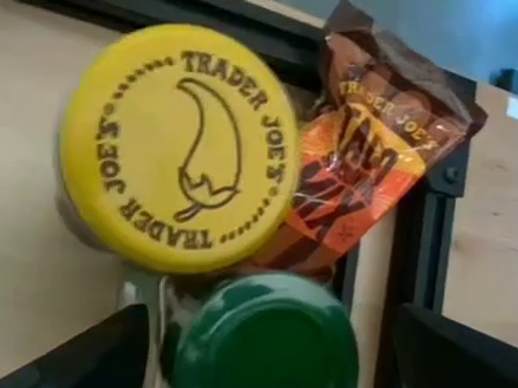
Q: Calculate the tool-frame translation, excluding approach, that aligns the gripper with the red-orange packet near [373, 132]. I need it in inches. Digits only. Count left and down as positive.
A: (-1.9, -1.4)
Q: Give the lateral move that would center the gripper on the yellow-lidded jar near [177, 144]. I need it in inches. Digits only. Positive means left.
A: 0.8
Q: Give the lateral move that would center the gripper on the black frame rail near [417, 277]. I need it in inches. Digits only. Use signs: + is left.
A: -3.2
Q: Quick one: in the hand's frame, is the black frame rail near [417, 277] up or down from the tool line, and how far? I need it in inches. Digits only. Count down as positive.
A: 1.5
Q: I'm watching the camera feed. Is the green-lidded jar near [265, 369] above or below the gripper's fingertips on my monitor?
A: below
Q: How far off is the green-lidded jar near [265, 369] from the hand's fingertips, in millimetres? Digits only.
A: 14
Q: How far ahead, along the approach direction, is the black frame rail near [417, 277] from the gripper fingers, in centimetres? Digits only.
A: 10.7
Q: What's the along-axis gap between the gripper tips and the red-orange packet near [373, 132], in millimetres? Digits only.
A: 96
